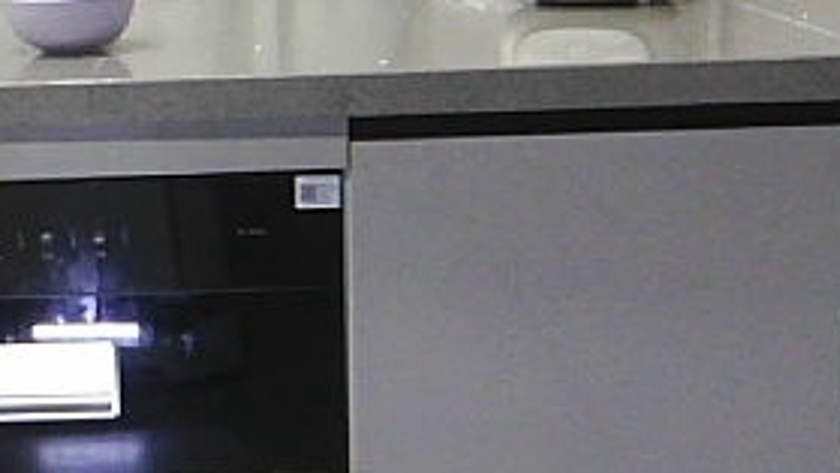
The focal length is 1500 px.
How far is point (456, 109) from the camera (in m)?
1.300
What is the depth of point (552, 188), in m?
1.330
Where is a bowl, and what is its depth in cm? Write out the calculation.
Position in the image: (55, 19)
Endpoints: (11, 21), (128, 15)
Span in the image = √((128 − 11)² + (21 − 15)²) = 117 px
Actual span ≈ 11.0 cm
Depth = focal length × actual span ÷ span in the image = 1500 × 11.0 ÷ 117 = 141.0 cm
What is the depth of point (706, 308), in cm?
136.1
